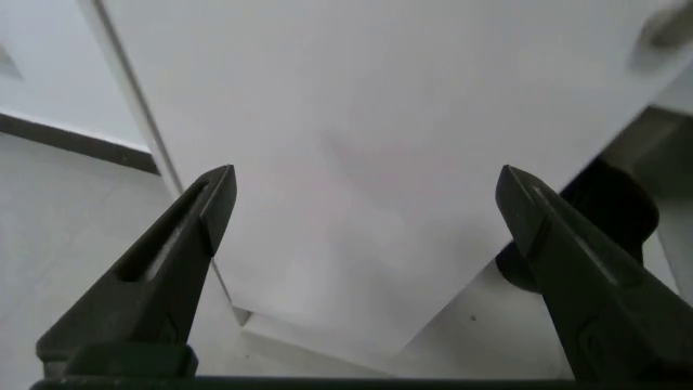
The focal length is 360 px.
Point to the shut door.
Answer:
(368,129)

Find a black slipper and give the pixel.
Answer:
(622, 211)

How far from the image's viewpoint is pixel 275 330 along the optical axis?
2.199ft
